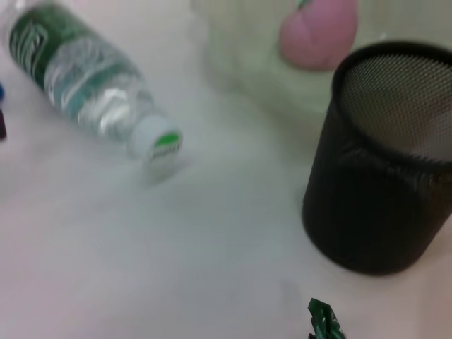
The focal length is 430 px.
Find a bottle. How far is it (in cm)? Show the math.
Location: (91, 84)
Endpoints: (66, 116), (118, 49)
Apparent span = √((118 - 66)² + (116 - 49)²) = 85 px
Actual span ≈ 5.9 cm
Depth = focal length · actual span / apparent span = 430 · 5.9 / 85 = 29.8 cm
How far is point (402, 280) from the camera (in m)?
0.256
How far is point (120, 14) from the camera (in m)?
0.422
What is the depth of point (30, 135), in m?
0.323
